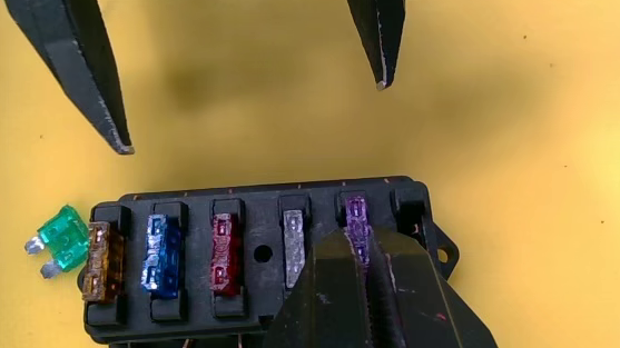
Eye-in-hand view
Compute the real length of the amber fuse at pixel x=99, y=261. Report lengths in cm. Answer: 1.9cm
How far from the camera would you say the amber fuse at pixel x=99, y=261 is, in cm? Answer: 10.2cm
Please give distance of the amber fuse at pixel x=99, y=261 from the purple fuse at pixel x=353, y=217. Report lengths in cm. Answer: 6.1cm
